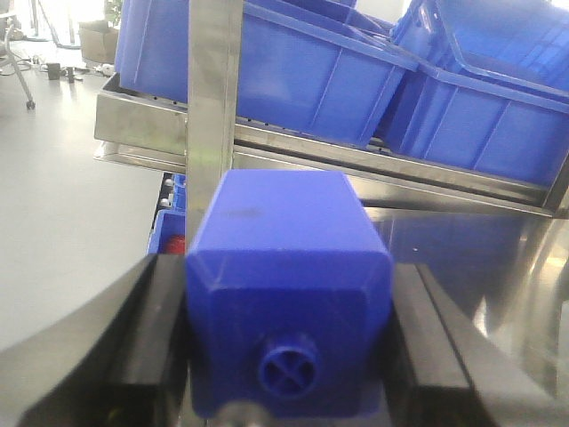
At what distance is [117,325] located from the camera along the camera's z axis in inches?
3.17

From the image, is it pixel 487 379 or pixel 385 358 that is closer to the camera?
pixel 487 379

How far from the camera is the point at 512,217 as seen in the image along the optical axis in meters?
0.72

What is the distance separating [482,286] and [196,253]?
532 mm

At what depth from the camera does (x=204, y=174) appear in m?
0.61

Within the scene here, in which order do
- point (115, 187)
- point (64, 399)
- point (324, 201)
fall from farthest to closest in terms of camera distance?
point (115, 187) → point (324, 201) → point (64, 399)

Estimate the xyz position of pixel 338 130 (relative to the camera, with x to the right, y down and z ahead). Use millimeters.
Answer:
(110, -109, 750)

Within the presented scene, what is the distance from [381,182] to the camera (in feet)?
2.23

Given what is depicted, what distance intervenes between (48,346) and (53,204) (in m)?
1.92

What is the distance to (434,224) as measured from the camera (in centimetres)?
65.9

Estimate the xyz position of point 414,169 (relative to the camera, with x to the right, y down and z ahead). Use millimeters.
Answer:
(229, -40, 714)

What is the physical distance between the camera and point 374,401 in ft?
0.33

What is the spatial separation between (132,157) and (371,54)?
0.40 m

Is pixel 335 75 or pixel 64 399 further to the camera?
pixel 335 75

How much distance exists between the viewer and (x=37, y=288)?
4.535 feet

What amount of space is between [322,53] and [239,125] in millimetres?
173

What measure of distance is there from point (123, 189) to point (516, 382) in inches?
79.76

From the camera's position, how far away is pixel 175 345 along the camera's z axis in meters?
0.08

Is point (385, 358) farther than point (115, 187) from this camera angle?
No

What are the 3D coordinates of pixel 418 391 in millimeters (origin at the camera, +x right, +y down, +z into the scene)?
(23, 32, 71)

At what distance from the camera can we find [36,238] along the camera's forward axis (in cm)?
158.6

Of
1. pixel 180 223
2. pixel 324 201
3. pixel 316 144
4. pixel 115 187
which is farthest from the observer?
pixel 115 187

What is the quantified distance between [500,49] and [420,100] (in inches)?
16.50
